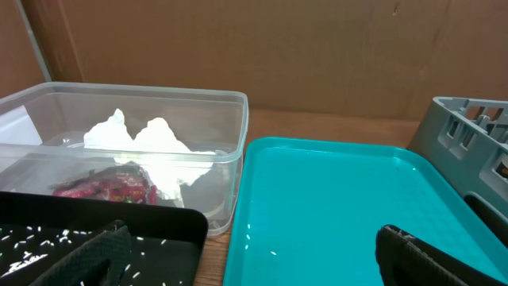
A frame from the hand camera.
> Side of the black tray at <167, 263> with respect to the end effector: left or right?
left
> Vertical misalignment, gripper frame, to the black tray at <167, 263>: how much and which way, in m?
0.152 down
> Depth estimate for the black tray at <167, 263>, please. Give it in m. Just the number.
0.262
